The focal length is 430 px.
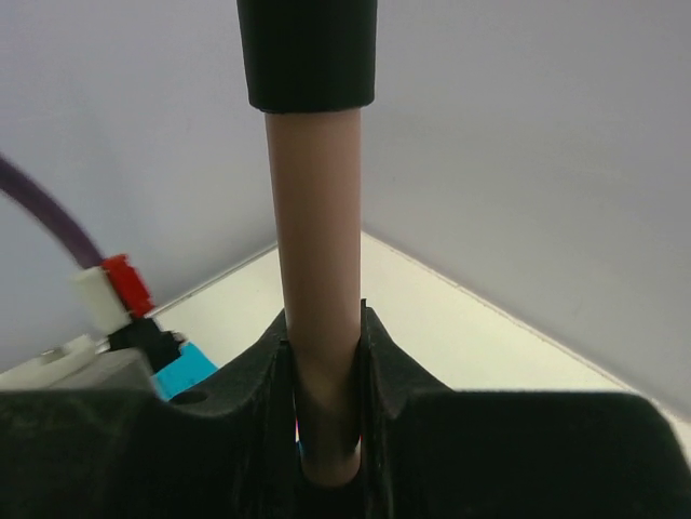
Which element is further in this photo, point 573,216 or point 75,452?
point 573,216

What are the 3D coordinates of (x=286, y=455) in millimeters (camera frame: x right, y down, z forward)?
(-16, 49, 108)

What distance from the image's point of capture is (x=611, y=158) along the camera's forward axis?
39.2cm

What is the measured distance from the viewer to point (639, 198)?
389 millimetres

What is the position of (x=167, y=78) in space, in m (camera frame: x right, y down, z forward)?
(-0.248, -0.252, 0.578)

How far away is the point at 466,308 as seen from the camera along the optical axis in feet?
1.974

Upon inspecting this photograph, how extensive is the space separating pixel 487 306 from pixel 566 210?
193 millimetres

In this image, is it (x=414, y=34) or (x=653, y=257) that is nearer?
(x=653, y=257)

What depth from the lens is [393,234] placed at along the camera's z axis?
72.1cm

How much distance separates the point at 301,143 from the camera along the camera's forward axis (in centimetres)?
8.2

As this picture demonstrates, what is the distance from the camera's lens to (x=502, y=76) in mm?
437

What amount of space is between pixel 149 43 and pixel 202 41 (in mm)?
71

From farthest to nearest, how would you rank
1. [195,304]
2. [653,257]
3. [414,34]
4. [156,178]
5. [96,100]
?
1. [195,304]
2. [156,178]
3. [96,100]
4. [414,34]
5. [653,257]

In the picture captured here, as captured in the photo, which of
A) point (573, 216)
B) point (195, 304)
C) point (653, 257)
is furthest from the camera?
point (195, 304)

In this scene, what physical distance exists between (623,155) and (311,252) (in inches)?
15.72

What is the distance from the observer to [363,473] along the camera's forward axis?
13.0cm

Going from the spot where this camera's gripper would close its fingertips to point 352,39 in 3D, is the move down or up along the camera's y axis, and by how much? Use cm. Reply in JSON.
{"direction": "up", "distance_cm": 5.9}

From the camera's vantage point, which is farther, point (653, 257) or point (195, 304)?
point (195, 304)

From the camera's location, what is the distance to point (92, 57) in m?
0.514

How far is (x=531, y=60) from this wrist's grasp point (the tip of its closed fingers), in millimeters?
381

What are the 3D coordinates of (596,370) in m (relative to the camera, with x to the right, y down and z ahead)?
(0.298, 0.130, 0.505)

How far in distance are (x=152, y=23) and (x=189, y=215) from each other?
10.77 inches

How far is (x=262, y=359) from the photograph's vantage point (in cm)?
9.7

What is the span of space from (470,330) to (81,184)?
22.01 inches

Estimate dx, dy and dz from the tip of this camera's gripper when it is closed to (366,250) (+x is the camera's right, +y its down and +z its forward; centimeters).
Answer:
(3.7, -3.9, 58.3)

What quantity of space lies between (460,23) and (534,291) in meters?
0.327

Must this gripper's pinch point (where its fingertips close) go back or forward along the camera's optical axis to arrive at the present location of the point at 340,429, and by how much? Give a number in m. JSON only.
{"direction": "back", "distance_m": 0.033}
